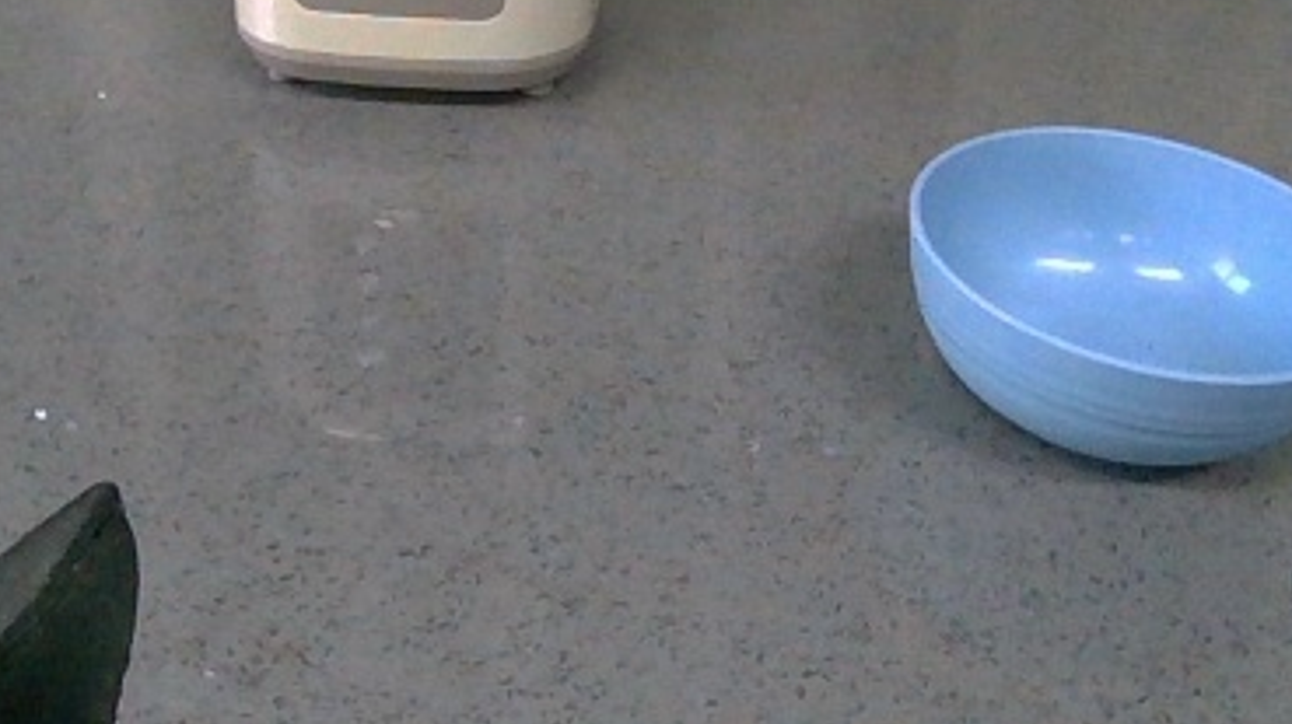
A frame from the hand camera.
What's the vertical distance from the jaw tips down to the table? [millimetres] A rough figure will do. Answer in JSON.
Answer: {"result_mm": 186}
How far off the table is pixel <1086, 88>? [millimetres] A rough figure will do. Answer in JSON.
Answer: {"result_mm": 0}
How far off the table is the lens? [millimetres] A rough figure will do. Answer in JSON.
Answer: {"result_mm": 257}
